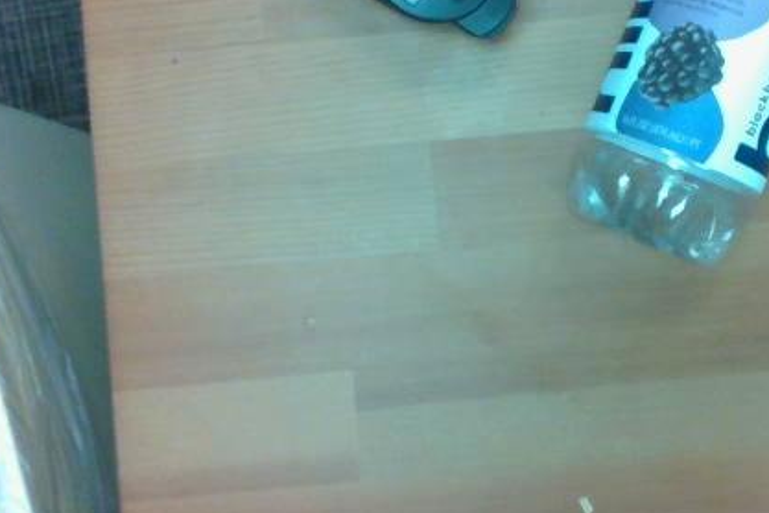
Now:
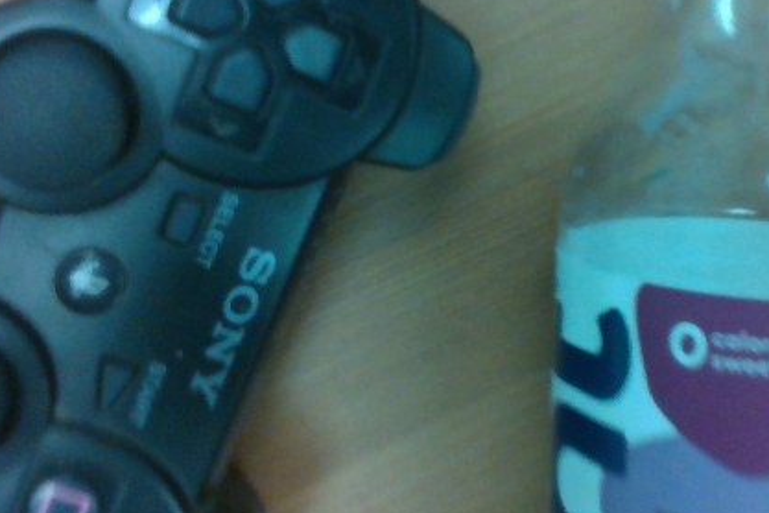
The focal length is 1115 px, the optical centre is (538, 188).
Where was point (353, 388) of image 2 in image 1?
out of view
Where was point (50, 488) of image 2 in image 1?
out of view
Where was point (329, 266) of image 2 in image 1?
out of view
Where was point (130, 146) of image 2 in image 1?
out of view
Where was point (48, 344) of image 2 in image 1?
out of view
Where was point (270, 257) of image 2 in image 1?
out of view
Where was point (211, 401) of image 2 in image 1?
out of view
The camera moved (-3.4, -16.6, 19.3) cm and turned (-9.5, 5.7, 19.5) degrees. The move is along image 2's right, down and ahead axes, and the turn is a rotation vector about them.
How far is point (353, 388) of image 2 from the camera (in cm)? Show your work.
In image 1: out of view, so can't triangulate
Depth by eye ~ 19.5 cm
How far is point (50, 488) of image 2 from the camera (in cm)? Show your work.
In image 1: out of view, so can't triangulate
Depth by eye ~ 15.1 cm
